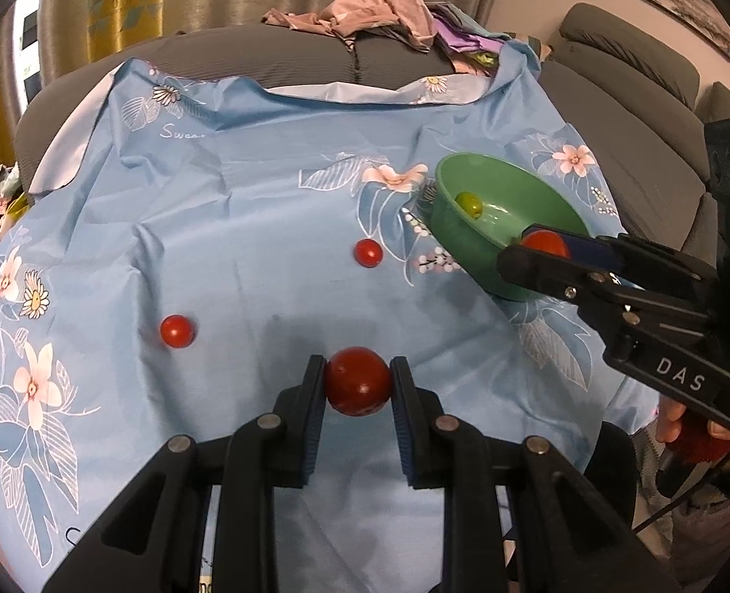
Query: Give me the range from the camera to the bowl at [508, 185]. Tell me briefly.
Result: 369 millimetres or so.
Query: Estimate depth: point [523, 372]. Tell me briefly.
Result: Roughly 224 millimetres from the viewpoint.
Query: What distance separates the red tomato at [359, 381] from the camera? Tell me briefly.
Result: About 105 millimetres from the camera.
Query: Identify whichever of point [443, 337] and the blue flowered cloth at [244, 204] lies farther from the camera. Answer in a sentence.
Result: I think the blue flowered cloth at [244, 204].
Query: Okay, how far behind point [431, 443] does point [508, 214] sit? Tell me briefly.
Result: Around 314 millimetres deeper.
